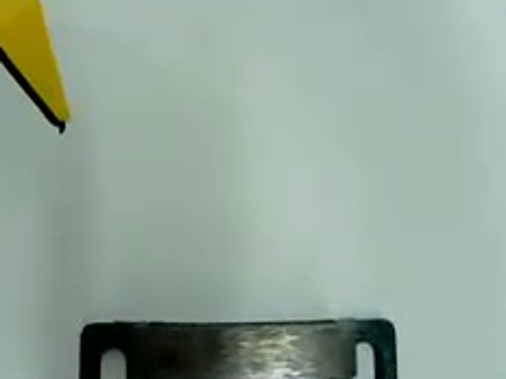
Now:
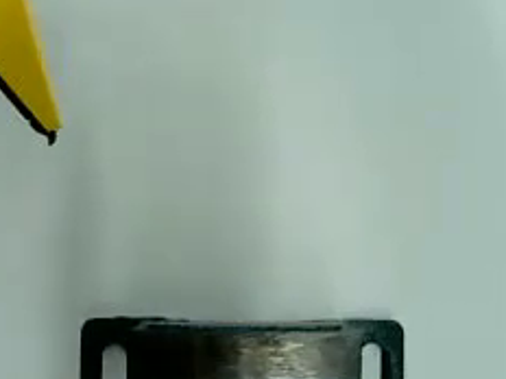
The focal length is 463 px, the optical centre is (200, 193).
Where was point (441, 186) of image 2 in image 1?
[425, 190]
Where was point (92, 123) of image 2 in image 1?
[91, 132]
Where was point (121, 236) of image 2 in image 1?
[118, 240]
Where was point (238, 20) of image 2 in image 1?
[229, 38]
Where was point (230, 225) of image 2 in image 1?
[223, 229]
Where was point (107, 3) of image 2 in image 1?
[105, 22]
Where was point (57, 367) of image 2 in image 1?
[55, 369]
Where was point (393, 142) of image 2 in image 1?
[378, 150]
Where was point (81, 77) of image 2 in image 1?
[80, 91]
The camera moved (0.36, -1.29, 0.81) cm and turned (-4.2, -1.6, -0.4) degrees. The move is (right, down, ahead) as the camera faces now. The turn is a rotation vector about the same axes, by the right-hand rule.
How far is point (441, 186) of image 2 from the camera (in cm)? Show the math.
In image 1: (425, 190)
Lens distortion: too large to triangulate
Depth by eye ≈ 19.9 cm
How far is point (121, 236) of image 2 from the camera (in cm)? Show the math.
In image 1: (118, 240)
Lens distortion: small
With the camera's turn undone = (118, 240) rotated by (4.2, 1.6, 0.4) degrees = (131, 205)
Parallax in y = 205 - 236 = -31 px
Pixels from centre = 205 - 193 = 12 px
Depth = (focal length × move down - pixels from centre × move ahead) / parallax = (463 × (-1.29) - 12 × 0.81) / (-31) = (-597.27 - 9.72) / (-31) = -606.99 / (-31) = 19.6 cm
